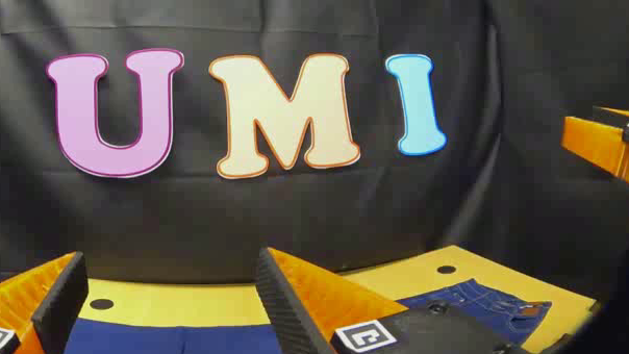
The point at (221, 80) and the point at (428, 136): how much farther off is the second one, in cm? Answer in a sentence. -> From the viewpoint, the point at (428, 136) is farther than the point at (221, 80) by approximately 25 cm.
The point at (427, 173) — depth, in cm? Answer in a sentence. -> The distance between the lens and the point at (427, 173) is 90 cm.
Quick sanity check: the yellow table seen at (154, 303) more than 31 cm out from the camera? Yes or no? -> yes
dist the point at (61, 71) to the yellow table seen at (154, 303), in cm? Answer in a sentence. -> As the crow flies, the point at (61, 71) to the yellow table seen at (154, 303) is 63 cm.
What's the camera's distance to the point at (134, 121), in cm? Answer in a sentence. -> Seen from the camera, the point at (134, 121) lies at a depth of 58 cm.
